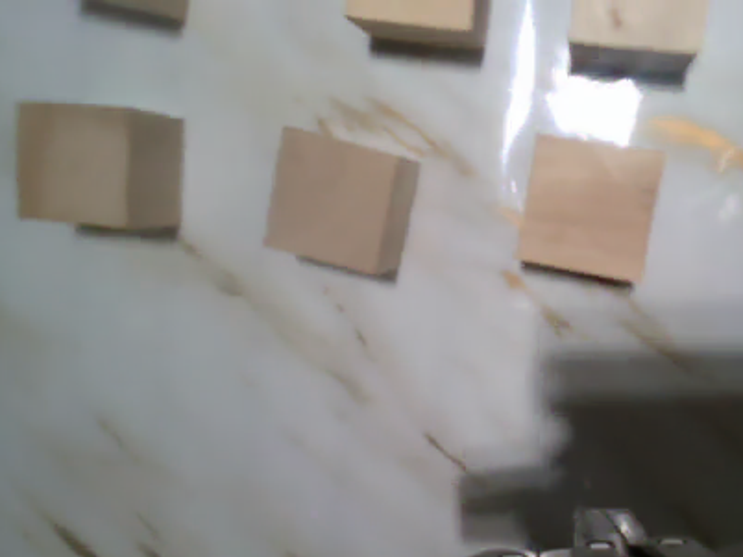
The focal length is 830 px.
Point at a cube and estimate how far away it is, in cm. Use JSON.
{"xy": [100, 154], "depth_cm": 34.1}
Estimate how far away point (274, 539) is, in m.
0.409
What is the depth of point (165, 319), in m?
0.402
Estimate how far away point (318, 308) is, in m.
0.390
